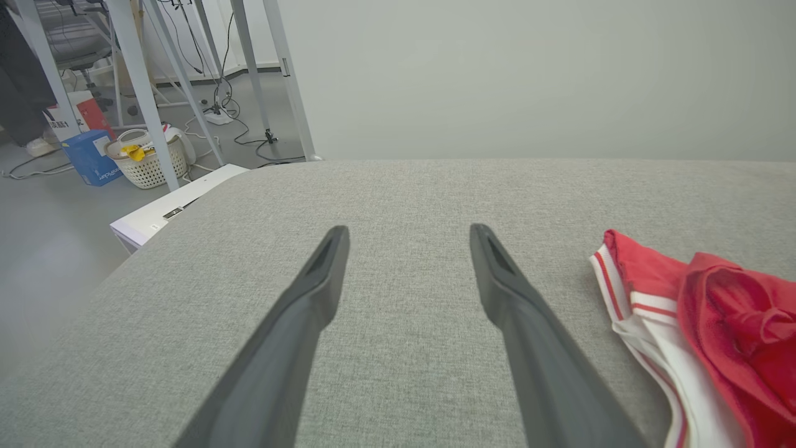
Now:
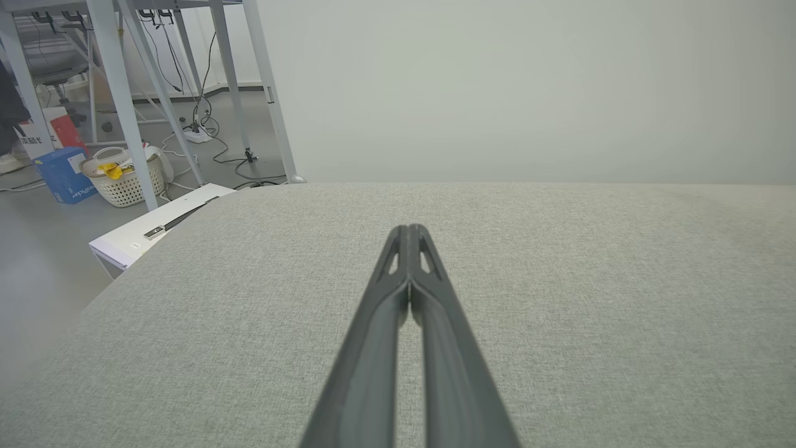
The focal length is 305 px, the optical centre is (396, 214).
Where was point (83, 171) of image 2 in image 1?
[107, 153]
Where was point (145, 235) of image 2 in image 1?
[164, 216]
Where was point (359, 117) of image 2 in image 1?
[380, 88]
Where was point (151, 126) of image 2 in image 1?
[175, 108]
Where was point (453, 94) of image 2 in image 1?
[487, 60]
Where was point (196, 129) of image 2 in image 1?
[218, 111]
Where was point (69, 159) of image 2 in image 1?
[95, 142]
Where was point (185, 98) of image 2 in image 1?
[206, 80]
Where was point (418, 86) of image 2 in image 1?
[446, 51]
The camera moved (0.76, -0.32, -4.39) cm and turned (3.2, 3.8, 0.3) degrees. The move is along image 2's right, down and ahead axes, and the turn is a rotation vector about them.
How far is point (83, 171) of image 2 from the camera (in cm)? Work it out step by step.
Same point in image 1: (107, 153)
Lens distortion: too large to triangulate
Estimated depth ≈ 111.4 cm
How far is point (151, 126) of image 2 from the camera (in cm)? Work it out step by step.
Same point in image 1: (175, 108)
Lens distortion: small
With the camera's turn undone = (175, 108) rotated by (-3.2, -3.8, -0.3) degrees = (146, 123)
Disparity in x = 146 - 151 = -5 px, too small to triangulate
Estimated depth ≈ 205.5 cm
